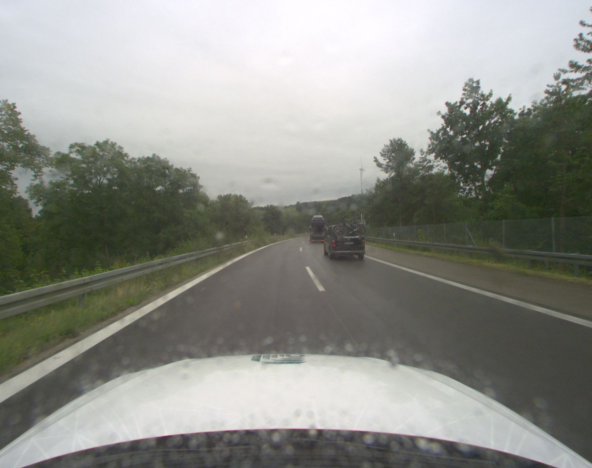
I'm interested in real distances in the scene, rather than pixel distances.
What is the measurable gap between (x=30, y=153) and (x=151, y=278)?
16144 millimetres

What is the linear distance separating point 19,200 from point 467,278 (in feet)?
74.6

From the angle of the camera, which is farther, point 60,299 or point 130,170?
point 130,170

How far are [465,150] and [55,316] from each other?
25782 millimetres

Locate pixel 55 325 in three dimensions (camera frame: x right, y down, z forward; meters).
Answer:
(-3.53, 1.33, 4.55)

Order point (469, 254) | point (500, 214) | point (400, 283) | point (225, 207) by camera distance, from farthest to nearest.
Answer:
point (225, 207)
point (500, 214)
point (469, 254)
point (400, 283)

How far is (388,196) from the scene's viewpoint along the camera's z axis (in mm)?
40753

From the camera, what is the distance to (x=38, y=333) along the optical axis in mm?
4242

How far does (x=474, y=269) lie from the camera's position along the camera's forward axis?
13.0 m

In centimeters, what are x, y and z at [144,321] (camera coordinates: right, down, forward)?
(-262, 148, 546)

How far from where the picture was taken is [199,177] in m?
39.0

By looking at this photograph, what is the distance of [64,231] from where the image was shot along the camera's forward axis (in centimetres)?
3642

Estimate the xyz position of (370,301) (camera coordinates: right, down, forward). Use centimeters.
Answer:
(157, 141, 712)

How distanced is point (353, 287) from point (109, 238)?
30.8 metres

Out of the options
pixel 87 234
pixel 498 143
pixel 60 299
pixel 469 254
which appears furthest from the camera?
pixel 87 234

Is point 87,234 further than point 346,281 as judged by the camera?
Yes

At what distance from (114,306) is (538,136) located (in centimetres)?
2435

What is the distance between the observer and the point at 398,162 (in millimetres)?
37721

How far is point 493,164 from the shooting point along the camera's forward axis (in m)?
25.0

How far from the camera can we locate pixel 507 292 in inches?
326

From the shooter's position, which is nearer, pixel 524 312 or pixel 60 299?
pixel 60 299

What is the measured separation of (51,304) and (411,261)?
14.2 m

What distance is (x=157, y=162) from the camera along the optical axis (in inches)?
1442
